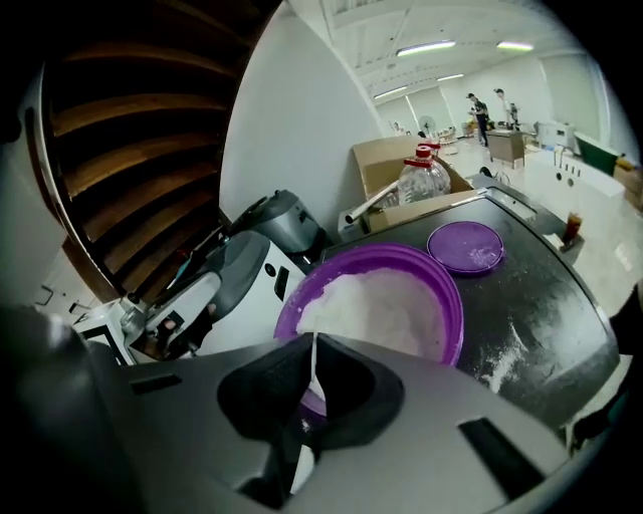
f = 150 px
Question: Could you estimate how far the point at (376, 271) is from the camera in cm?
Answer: 17.6 centimeters

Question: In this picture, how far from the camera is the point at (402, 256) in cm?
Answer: 14.5 centimeters

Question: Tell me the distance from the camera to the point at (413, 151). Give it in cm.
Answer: 81.4 centimeters

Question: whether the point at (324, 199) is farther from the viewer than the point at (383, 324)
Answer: yes

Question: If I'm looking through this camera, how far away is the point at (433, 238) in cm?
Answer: 30.6 centimeters

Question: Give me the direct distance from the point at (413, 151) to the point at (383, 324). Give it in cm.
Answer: 121.8 centimeters

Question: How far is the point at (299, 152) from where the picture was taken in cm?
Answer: 108.1 centimeters

